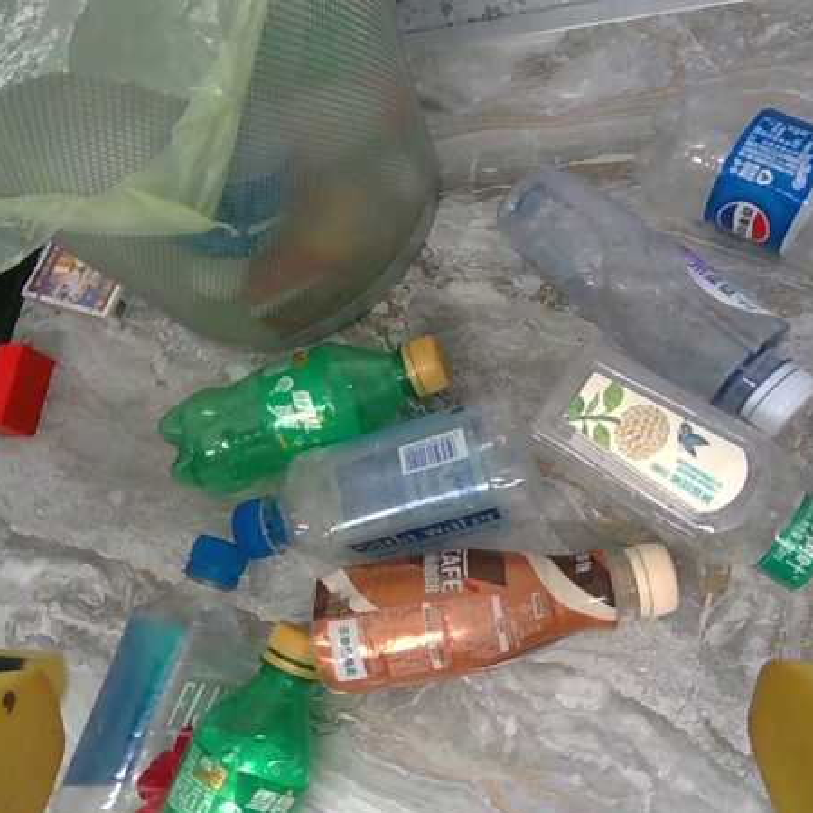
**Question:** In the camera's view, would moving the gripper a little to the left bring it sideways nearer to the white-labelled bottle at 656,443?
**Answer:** No

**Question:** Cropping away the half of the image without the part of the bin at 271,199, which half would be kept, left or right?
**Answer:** Left

